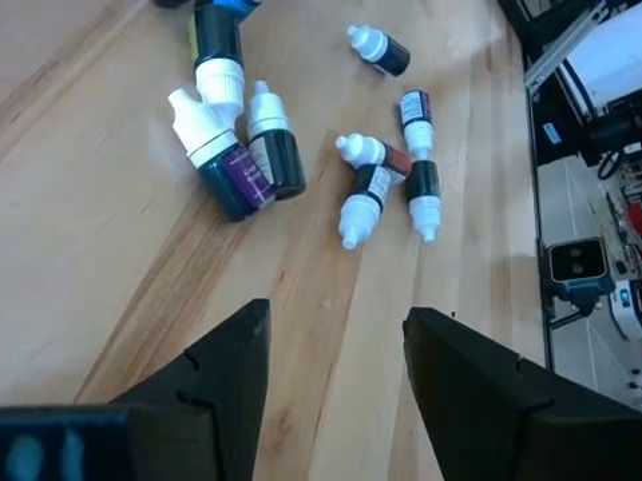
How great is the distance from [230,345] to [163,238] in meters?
0.05

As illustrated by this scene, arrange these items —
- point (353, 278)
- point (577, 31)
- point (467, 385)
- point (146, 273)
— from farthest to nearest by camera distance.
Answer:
1. point (577, 31)
2. point (353, 278)
3. point (146, 273)
4. point (467, 385)

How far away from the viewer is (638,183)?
0.37 meters

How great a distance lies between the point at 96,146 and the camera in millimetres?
104

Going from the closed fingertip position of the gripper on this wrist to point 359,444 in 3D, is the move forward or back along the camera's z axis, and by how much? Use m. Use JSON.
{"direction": "forward", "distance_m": 0.033}

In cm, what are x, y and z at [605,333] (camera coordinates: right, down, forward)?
(28.4, 9.3, 44.3)

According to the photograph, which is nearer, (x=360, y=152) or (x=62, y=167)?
(x=62, y=167)

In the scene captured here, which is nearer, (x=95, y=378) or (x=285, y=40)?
(x=95, y=378)

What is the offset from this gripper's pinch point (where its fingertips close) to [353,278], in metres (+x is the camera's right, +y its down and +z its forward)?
(0.007, -0.006, 0.053)

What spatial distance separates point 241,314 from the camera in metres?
0.09

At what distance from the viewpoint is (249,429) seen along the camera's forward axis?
0.271ft

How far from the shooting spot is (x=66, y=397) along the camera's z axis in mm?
86

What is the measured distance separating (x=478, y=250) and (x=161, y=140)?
18.9cm

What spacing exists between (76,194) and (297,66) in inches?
4.13

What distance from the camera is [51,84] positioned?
0.328 ft

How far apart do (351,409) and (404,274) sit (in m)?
0.07

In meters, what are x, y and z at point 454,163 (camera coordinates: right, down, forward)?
(0.078, -0.045, 0.258)

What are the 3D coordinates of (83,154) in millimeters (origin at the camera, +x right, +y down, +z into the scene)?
(-57, -21, 101)

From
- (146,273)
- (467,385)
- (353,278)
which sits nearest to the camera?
(467,385)

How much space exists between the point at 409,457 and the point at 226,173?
0.12 meters

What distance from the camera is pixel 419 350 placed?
0.10 m

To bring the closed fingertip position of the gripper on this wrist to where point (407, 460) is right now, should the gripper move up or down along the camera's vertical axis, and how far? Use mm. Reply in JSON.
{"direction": "down", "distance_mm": 61}

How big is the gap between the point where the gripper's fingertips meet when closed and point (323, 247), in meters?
0.05

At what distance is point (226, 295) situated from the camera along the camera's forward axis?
0.12 metres

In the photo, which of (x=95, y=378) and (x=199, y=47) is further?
(x=199, y=47)

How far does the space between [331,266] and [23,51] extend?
0.351 ft

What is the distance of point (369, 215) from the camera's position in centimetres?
15.8
